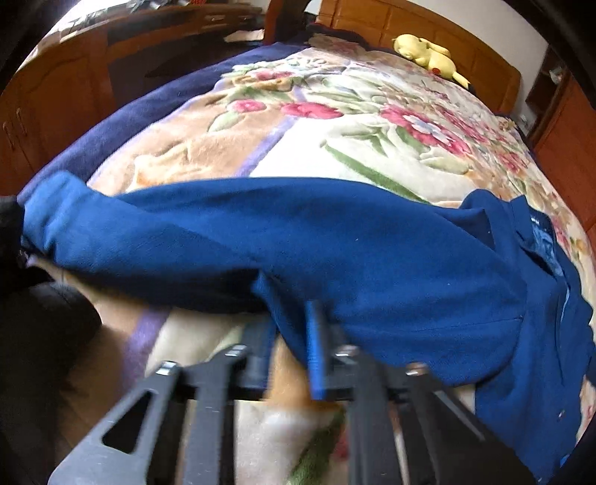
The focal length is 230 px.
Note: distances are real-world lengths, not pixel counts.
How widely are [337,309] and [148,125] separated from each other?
28.5cm

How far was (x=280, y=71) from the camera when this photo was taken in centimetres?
37.2

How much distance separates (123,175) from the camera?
0.162m

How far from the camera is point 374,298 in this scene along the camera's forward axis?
117 mm

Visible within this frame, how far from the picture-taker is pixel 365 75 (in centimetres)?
48.6

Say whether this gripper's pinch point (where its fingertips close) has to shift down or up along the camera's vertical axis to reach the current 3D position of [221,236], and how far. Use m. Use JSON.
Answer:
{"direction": "up", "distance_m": 0.044}

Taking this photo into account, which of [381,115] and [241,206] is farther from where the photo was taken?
[381,115]

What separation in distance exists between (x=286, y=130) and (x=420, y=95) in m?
0.630

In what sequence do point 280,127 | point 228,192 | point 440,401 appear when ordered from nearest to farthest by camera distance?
point 440,401, point 228,192, point 280,127

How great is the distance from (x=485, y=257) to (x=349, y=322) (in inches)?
4.70

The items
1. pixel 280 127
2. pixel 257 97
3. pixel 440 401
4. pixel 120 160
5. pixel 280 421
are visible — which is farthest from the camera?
pixel 257 97

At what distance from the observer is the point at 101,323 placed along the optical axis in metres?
0.100

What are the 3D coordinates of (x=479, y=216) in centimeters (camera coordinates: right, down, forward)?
(17.3, -3.2, 15.6)

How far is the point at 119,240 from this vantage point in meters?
0.106

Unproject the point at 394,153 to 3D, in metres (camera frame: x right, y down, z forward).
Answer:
(0.125, -0.119, 0.241)

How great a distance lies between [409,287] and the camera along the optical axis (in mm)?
119

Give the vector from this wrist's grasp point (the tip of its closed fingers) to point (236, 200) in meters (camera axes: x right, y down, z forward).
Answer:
(-0.036, -0.069, 0.015)

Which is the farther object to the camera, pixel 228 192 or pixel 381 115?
pixel 381 115

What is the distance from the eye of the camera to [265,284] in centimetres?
11.3

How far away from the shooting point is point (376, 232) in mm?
138

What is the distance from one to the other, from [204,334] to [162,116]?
0.873 ft

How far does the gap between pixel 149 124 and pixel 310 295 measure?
0.271m

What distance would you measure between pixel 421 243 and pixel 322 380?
11.1 centimetres

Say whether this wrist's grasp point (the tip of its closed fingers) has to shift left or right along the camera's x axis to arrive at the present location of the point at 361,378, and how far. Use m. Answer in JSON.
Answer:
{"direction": "right", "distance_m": 0.022}

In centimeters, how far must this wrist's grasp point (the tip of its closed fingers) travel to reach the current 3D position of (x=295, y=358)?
3.0

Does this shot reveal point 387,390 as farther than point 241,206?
No

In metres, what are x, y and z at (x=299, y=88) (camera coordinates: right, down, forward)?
(0.013, -0.284, 0.327)
